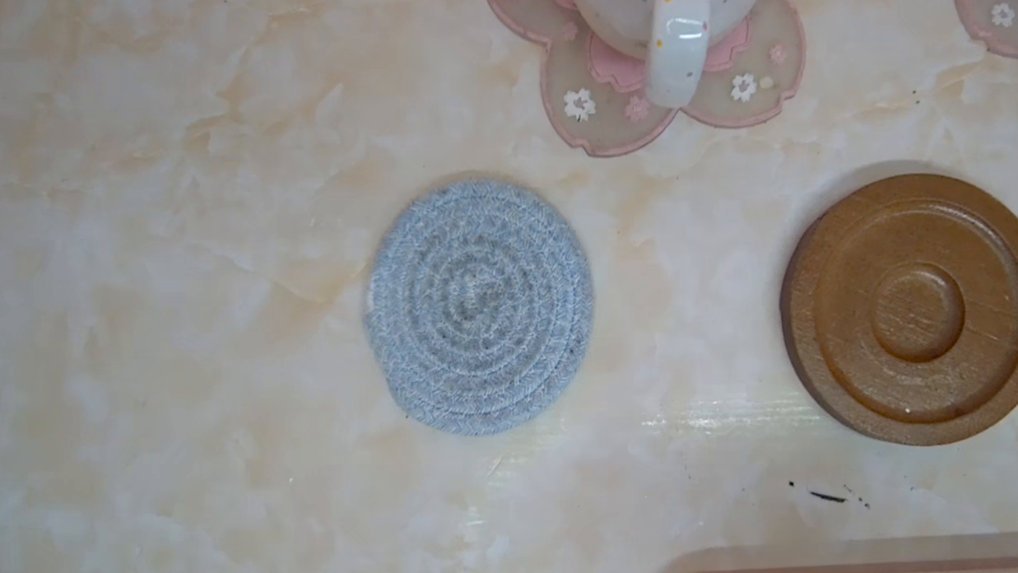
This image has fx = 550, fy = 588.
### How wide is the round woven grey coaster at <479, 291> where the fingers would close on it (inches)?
4.1 in.

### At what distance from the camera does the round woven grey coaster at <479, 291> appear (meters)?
0.250 m.

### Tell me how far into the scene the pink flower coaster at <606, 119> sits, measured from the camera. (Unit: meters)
0.253 m.

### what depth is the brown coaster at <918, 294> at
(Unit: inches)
9.5 in.

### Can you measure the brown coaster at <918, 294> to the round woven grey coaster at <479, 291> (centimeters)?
19.3 cm.

